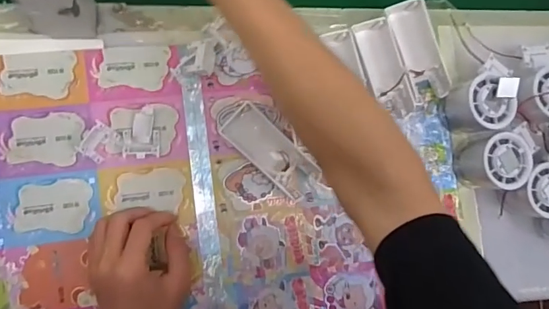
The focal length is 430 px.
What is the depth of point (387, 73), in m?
0.45
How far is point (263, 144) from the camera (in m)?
0.44
